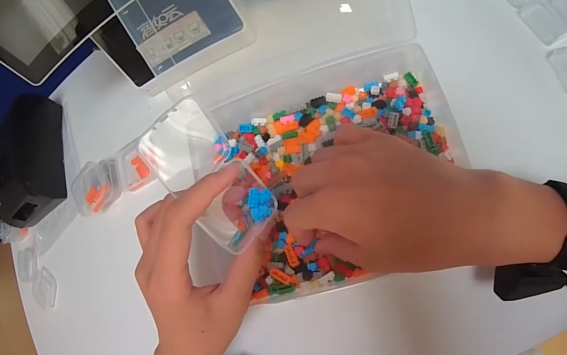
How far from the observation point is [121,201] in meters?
0.37

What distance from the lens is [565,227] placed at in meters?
0.14

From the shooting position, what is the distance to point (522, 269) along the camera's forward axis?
0.589 ft

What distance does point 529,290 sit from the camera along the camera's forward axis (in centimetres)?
18.1

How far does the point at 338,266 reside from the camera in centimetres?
26.7

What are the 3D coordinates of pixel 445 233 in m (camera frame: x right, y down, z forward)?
(0.092, 0.030, 0.165)

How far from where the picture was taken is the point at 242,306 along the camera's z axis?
0.22 meters

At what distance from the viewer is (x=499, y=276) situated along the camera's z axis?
19.9cm

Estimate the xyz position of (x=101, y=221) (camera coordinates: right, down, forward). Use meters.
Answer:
(-0.248, 0.049, 0.384)

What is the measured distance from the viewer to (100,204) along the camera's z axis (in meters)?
0.35

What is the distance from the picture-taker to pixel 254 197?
24.4 cm
